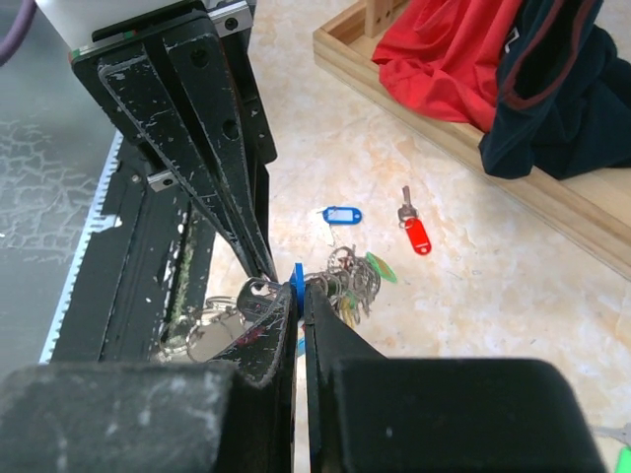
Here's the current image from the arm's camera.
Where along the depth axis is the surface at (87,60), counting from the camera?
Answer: The surface at (87,60) lies at roughly 153 millimeters from the camera.
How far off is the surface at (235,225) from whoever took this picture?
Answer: Looking through the camera, the surface at (235,225) is about 191 millimeters away.
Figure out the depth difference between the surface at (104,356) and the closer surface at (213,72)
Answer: In this image, the surface at (104,356) is behind the surface at (213,72) by roughly 251 millimeters.
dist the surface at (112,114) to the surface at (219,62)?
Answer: The direct distance between the surface at (112,114) and the surface at (219,62) works out to 57 millimeters.
